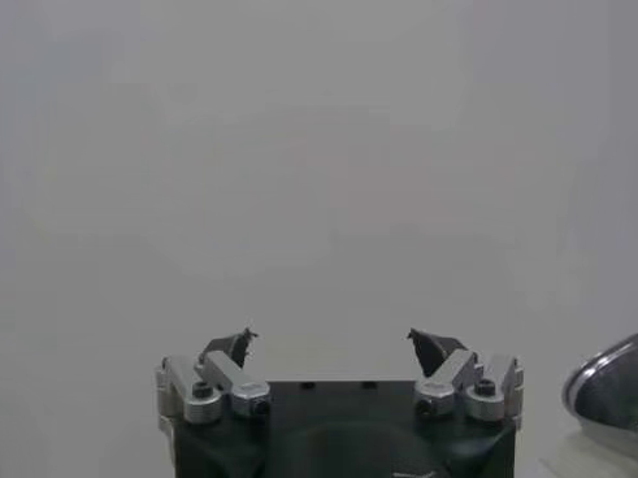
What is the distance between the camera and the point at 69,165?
65.4 cm
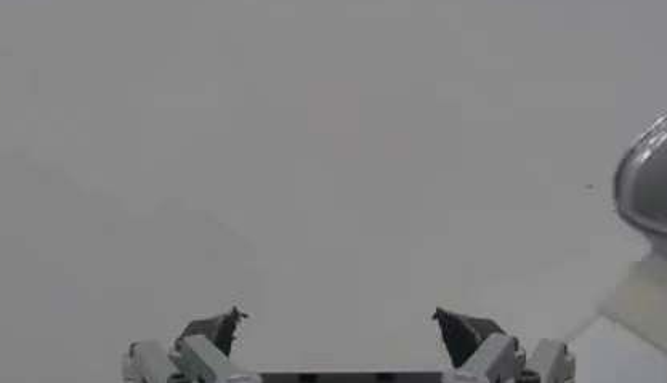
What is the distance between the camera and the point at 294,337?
58.1 cm
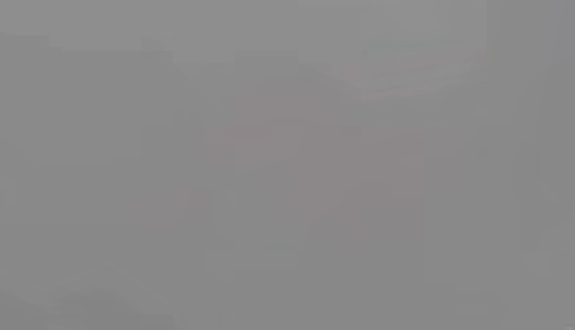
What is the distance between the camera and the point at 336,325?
67.4 cm
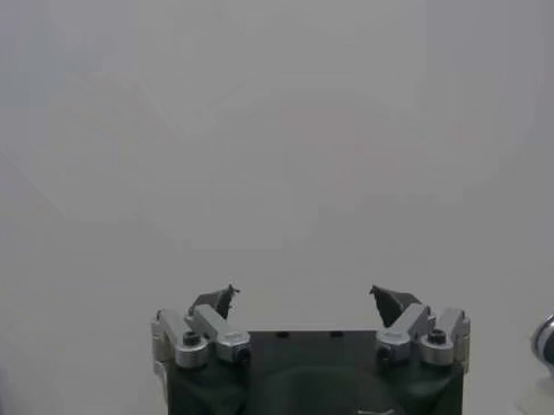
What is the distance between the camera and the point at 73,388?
65.2 cm
